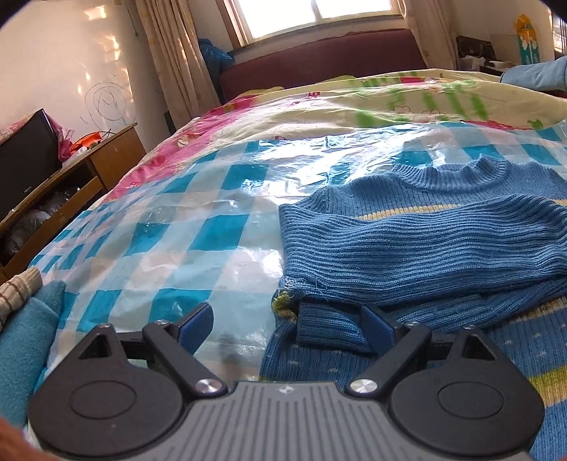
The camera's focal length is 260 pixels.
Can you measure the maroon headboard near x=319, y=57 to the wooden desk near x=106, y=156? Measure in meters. Best guess: 1.571m.
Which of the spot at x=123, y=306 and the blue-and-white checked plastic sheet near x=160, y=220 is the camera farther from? The blue-and-white checked plastic sheet near x=160, y=220 is farther.
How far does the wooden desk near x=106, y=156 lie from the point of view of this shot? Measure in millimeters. Around 1016mm.
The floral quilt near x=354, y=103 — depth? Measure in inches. Looks like 20.4in.
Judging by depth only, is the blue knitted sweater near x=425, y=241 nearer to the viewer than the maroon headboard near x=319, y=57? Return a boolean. true
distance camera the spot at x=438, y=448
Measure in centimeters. It's 3.5cm away.
